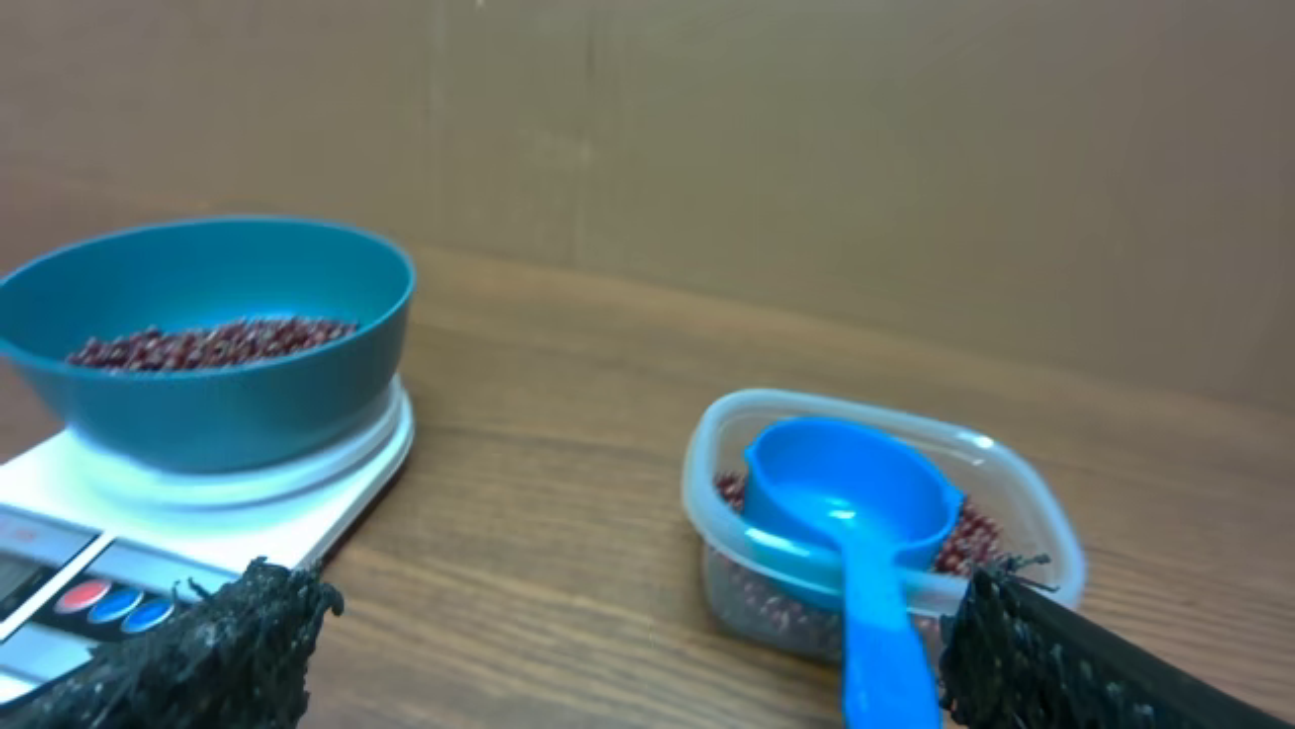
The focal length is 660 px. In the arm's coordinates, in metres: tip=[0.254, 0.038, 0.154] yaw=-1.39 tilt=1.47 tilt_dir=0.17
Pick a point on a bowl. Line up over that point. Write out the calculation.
Bowl: pixel (183, 274)
Where the gripper would land: below the picture
Error right in the picture ≈ -0.241 m
Error up in the picture ≈ 0.262 m
Picture right, in the arm's axes = (cos(yaw), sin(yaw)) = (cos(-1.39), sin(-1.39)) = (0.180, -0.984)
Picture up, in the arm's axes = (-sin(yaw), cos(yaw)) = (0.984, 0.180)
Move = error right × picture right + error up × picture up = -0.241 × (0.180, -0.984) + 0.262 × (0.984, 0.180) = (0.214, 0.284) m
New position = tip + move = (0.254, 0.038) + (0.214, 0.284) = (0.468, 0.322) m
Distance to move = √(0.214² + 0.284²) = 0.356 m
Lined up before the move (within 0.02 m)? 0.356 ≥ 0.02, so no
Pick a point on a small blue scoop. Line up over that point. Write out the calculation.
Small blue scoop: pixel (846, 495)
Where the gripper would land: below the picture
Error right in the picture ≈ 0.116 m
Error up in the picture ≈ 0.178 m
Picture right, in the arm's axes = (cos(yaw), sin(yaw)) = (cos(-1.39), sin(-1.39)) = (0.180, -0.984)
Picture up, in the arm's axes = (-sin(yaw), cos(yaw)) = (0.984, 0.180)
Move = error right × picture right + error up × picture up = 0.116 × (0.180, -0.984) + 0.178 × (0.984, 0.180) = (0.196, -0.082) m
New position = tip + move = (0.254, 0.038) + (0.196, -0.082) = (0.450, -0.044) m
Distance to move = √(0.196² + (-0.082)²) = 0.212 m
Lined up before the move (within 0.02 m)? 0.212 ≥ 0.02, so no
